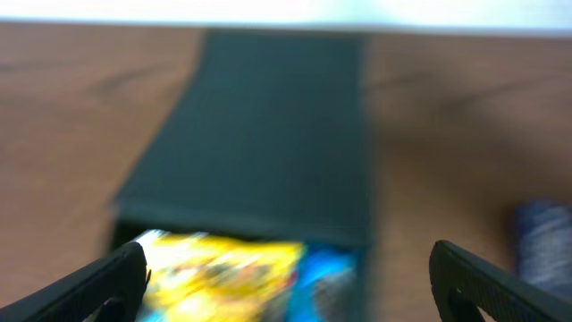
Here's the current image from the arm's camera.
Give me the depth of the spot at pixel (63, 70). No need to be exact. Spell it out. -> thirty-six centimetres
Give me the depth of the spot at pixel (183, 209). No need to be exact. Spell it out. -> twenty-one centimetres
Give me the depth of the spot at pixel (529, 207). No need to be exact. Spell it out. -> twenty-six centimetres
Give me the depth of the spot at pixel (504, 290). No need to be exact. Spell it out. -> six centimetres
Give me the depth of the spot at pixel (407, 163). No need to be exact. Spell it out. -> twenty-nine centimetres
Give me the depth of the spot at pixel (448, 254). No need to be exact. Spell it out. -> nine centimetres
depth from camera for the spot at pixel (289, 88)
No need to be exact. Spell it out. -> thirty-two centimetres
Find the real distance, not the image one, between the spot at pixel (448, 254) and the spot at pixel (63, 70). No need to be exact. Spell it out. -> forty-five centimetres
